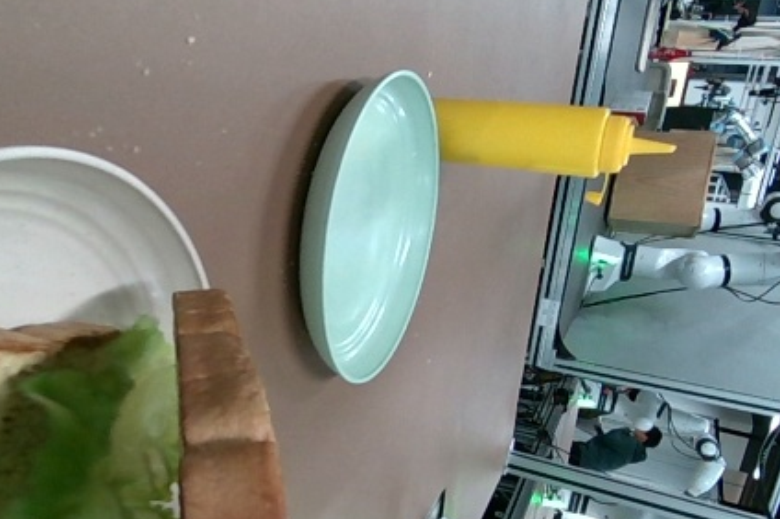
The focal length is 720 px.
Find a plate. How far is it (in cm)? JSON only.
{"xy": [368, 218], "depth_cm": 48.7}
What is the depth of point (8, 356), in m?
0.20
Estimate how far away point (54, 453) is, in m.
0.21
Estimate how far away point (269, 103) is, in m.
0.35
